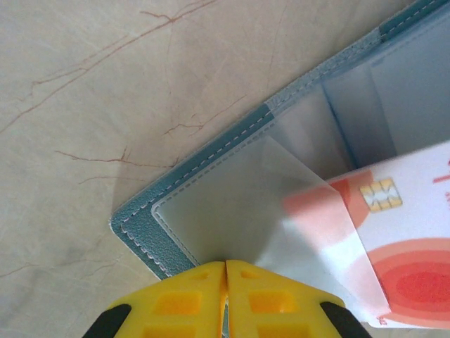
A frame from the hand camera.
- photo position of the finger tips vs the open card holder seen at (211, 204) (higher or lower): lower
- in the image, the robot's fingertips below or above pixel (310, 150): below
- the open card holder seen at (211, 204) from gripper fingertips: 2.6 centimeters
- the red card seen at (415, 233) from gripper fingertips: 6.1 centimeters
